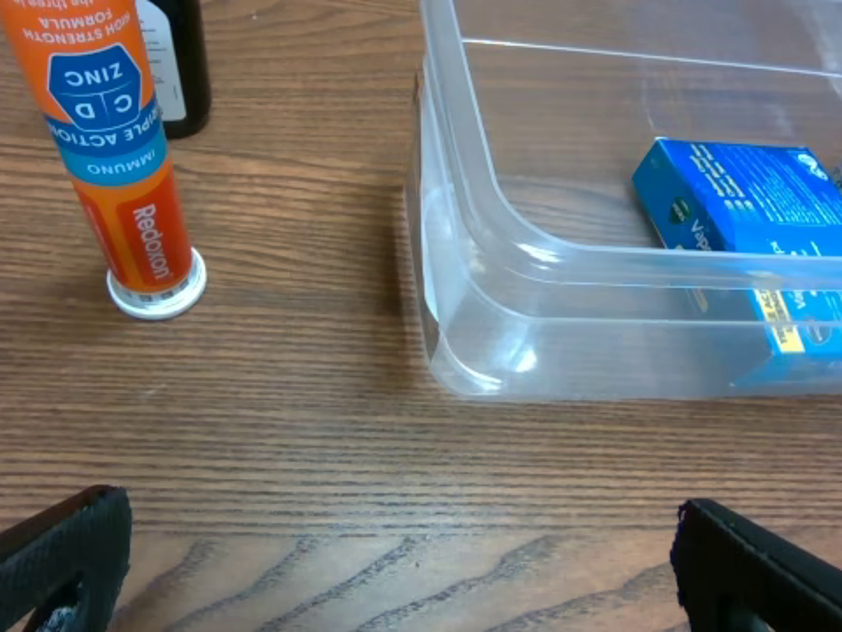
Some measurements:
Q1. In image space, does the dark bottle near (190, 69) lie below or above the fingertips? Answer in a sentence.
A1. In the shot, the dark bottle near (190, 69) is above the fingertips.

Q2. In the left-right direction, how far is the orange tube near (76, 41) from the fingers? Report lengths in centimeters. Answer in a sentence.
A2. For the fingers to line up with the orange tube near (76, 41), the hand should shift 6.7 cm left.

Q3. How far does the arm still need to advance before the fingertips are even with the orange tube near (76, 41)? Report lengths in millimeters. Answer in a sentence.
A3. Along the tool axis, the orange tube near (76, 41) sits beyond the tool tip by 60 mm.

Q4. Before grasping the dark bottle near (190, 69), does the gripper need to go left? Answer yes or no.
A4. yes

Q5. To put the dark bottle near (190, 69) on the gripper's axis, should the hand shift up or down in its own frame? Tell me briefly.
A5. Move up.

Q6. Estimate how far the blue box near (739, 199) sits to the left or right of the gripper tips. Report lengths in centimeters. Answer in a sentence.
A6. For the fingers to line up with the blue box near (739, 199), the hand should shift 14.1 cm right.

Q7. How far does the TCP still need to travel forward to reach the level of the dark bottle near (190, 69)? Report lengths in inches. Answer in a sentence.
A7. Counting only the direction the gripper points, the dark bottle near (190, 69) is ahead of the jaw tips by 6.9 in.

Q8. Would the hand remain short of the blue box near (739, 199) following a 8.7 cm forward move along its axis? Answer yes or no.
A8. yes

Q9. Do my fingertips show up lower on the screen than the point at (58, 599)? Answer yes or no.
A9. No.

